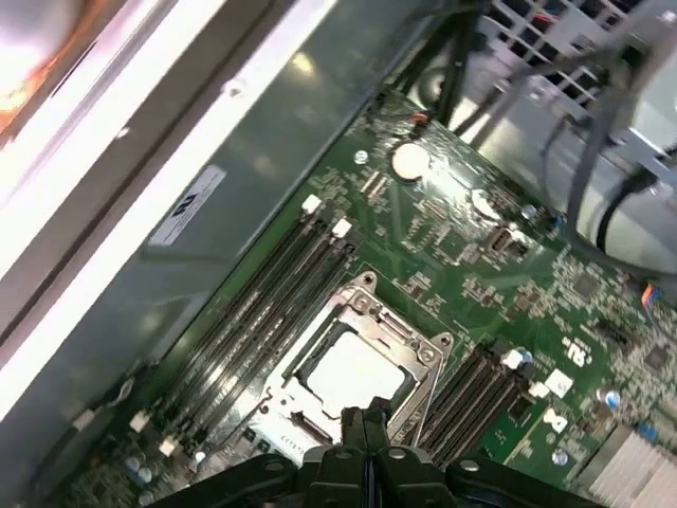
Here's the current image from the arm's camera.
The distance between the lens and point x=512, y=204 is 241 millimetres.
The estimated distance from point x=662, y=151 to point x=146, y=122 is 181 millimetres.
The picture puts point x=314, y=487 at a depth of 93 millimetres.
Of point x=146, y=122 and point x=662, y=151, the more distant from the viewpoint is point x=662, y=151.
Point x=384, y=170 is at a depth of 241 millimetres.
